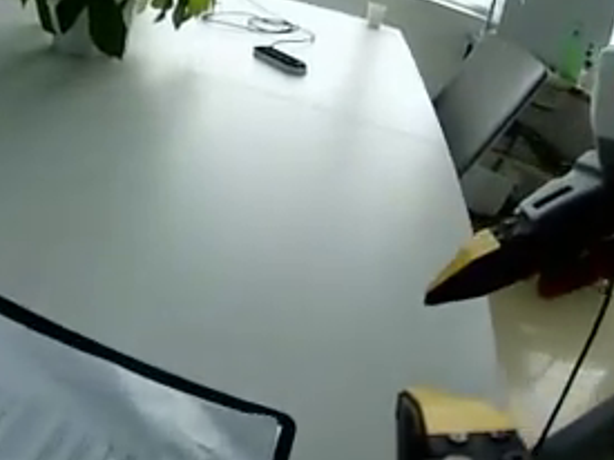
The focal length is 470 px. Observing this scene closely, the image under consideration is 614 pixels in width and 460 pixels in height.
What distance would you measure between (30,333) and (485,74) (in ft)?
3.490

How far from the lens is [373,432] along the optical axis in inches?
10.78

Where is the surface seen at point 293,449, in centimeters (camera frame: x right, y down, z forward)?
(-0.1, 12.5, 24.9)

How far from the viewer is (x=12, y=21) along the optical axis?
29.84 inches

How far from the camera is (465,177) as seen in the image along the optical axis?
80.64 inches

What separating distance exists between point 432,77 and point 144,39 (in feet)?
5.765

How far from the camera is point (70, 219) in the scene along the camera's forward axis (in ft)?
1.128

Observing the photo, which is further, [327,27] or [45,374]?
[327,27]

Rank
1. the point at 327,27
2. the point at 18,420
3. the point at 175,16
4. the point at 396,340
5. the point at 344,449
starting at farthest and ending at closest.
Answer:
the point at 327,27, the point at 175,16, the point at 396,340, the point at 344,449, the point at 18,420

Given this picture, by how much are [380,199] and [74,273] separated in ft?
1.080

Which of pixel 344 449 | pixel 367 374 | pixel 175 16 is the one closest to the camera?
pixel 344 449

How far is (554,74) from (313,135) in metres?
1.769

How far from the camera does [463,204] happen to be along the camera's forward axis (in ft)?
1.849

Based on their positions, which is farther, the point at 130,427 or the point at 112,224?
the point at 112,224

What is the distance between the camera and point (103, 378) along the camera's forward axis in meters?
0.232

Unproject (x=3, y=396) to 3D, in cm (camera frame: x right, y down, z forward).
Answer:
(-15.4, 9.4, 20.1)

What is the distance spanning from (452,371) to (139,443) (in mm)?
227

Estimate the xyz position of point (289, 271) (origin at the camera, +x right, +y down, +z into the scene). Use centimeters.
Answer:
(-1.4, 3.3, 37.4)

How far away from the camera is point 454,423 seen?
3.70 inches

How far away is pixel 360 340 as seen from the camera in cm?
33.4

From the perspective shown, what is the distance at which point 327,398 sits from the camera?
0.285 meters

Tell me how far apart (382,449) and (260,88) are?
57.8cm

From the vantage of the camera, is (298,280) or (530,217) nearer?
(530,217)
